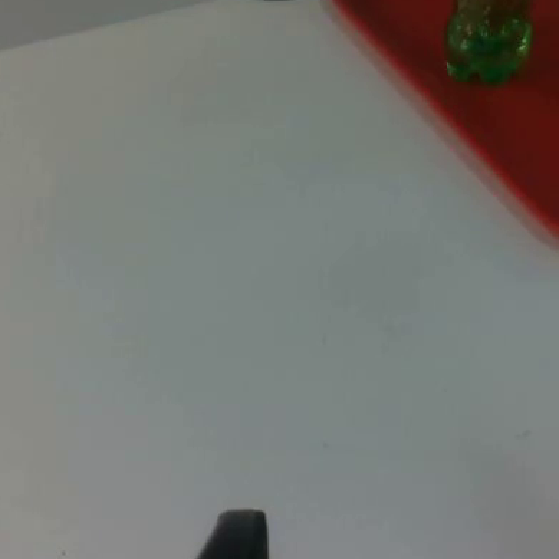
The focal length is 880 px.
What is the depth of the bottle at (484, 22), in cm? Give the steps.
Actual size ~ 5.7 cm
Edge pixels: (450, 20), (531, 26)
Apparent size = sqrt((531 - 450)**2 + (26 - 20)**2) = 81 px
Distance = focal length * actual size / apparent size = 880 * 5.7 / 81 = 61.9 cm
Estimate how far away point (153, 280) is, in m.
0.54
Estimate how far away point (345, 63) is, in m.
0.67
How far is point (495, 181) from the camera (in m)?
0.57
